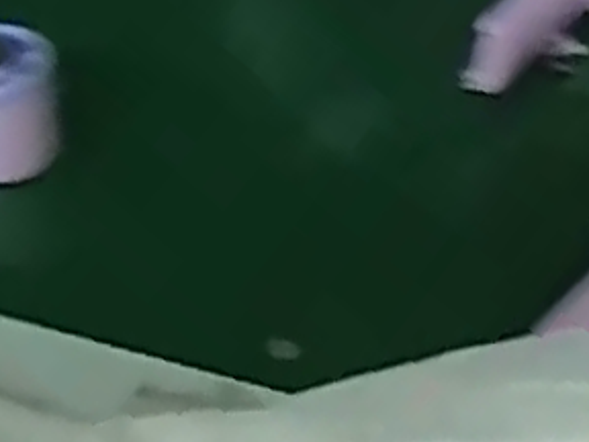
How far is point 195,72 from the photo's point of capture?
70.9 centimetres

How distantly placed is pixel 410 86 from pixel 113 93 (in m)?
0.213

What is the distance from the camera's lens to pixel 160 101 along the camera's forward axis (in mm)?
701

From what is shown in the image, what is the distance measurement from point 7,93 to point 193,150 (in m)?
0.212

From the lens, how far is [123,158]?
0.696 metres

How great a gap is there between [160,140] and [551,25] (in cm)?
22.9

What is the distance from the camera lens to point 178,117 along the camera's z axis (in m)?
0.713

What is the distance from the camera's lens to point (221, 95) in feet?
2.382

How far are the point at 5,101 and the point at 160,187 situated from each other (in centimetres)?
20.2

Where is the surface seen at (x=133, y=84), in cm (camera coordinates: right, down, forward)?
(-9.1, -7.7, 68.6)

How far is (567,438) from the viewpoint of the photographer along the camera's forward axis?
0.777 feet

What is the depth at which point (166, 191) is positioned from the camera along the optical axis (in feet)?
2.388

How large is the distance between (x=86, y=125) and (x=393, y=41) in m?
0.226

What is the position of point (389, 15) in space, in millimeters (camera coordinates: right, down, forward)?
(62, -134, 793)

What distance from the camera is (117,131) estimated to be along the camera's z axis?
2.258ft

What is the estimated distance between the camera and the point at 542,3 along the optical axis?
616mm

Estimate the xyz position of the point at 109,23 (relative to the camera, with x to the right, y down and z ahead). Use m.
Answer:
(-0.103, -0.110, 0.671)
